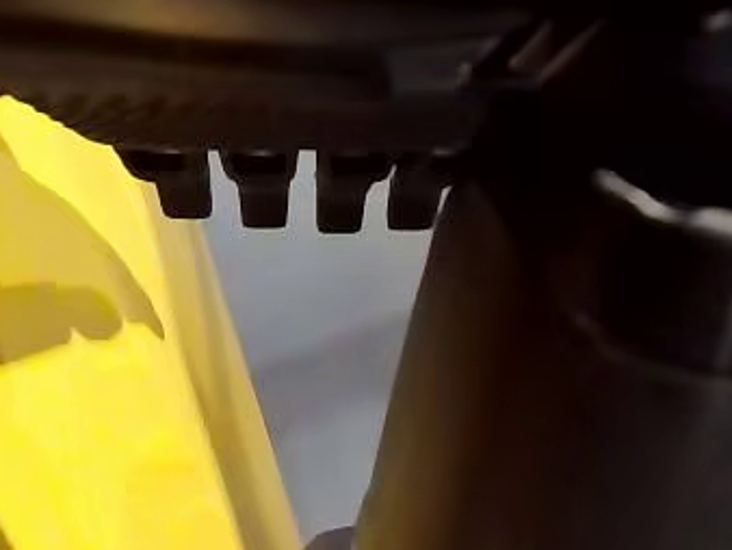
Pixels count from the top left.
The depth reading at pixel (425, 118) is 6.6 cm.
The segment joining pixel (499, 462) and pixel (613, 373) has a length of 1.1 cm.
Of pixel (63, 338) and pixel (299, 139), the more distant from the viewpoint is pixel (63, 338).
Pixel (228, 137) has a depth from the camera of 7.4 cm.
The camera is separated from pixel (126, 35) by 5.3 cm.
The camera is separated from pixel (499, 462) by 5.1 cm.
